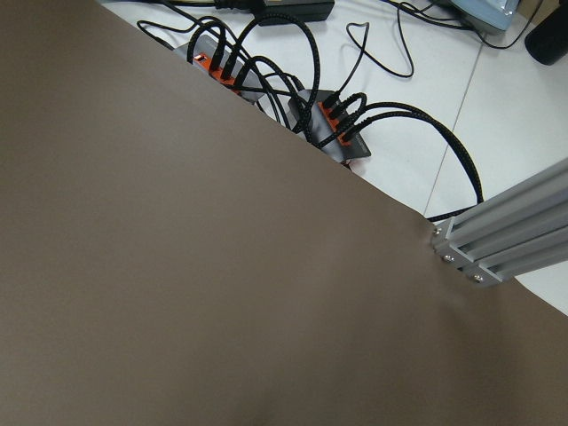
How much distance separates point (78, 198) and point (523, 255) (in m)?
0.341

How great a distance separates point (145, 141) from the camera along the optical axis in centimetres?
32.1

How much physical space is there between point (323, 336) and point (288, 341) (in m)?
0.028

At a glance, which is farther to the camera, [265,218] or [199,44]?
[199,44]

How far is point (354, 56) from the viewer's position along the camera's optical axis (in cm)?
56.0

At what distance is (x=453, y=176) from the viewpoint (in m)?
0.539

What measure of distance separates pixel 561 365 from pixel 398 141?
29.8 centimetres

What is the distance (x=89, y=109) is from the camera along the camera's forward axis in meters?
0.315

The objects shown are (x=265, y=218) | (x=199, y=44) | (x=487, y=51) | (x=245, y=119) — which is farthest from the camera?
(x=487, y=51)

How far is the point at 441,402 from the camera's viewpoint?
0.320 m

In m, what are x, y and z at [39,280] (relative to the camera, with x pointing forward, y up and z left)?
(0.257, -0.041, 0.153)

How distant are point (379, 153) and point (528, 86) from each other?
0.364 m

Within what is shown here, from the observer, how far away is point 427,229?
0.383 metres

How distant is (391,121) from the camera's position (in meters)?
0.539

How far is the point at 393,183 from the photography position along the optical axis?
497mm

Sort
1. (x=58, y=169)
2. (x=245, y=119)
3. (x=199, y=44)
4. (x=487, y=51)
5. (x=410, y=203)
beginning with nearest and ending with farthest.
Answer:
(x=58, y=169)
(x=245, y=119)
(x=199, y=44)
(x=410, y=203)
(x=487, y=51)

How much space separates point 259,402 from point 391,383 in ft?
0.344

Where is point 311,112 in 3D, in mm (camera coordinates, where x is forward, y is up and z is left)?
(448, 112, -30)

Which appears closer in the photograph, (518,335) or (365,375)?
(365,375)

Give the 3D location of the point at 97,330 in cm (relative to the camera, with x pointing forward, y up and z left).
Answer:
(25.7, -7.2, 11.7)

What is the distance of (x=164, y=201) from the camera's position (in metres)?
0.307

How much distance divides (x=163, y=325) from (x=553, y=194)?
0.891 feet
